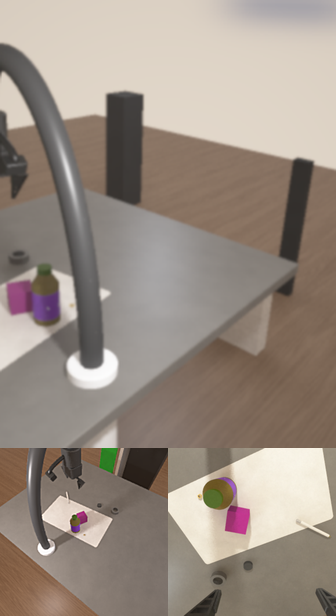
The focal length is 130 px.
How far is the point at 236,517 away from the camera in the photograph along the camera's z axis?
1.002 feet

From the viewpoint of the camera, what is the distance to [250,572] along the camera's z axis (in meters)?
0.441

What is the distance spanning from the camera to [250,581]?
1.506ft

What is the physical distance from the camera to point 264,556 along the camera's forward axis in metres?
0.415

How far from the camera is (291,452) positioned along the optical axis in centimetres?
29.6

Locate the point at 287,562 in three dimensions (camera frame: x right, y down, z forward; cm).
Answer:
(11.5, 10.0, 42.7)

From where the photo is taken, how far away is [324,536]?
1.272ft

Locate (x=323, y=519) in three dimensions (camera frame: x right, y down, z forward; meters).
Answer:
(0.199, -0.033, 0.365)

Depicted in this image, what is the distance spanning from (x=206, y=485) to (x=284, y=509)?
203mm

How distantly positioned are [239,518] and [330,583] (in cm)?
40.6

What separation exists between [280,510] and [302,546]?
0.136 meters

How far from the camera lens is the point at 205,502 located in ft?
0.716

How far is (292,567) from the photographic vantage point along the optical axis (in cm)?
43.5

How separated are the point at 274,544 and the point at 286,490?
0.156 metres

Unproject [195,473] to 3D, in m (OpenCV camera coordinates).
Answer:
(-0.132, -0.137, 0.314)

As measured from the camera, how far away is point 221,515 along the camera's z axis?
0.357m

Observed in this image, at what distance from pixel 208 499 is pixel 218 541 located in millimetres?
191
